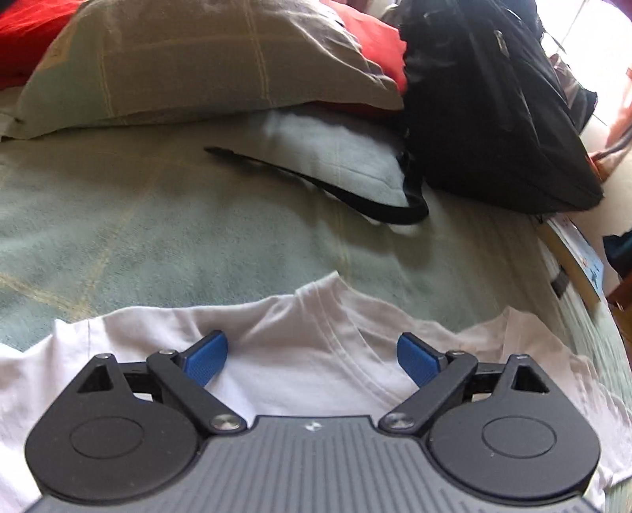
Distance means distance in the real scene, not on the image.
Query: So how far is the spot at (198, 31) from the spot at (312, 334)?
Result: Close to 0.283 m.
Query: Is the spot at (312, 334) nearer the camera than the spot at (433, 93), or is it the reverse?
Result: The spot at (312, 334).
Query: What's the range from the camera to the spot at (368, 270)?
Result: Somewhere near 0.199 m.
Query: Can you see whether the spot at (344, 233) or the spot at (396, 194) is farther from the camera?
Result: The spot at (396, 194), I'd say.
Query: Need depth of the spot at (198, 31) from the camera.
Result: 0.196 m from the camera.
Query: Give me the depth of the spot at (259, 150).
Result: 0.247 m, roughly.
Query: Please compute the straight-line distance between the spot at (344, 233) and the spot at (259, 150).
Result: 0.112 m or so.
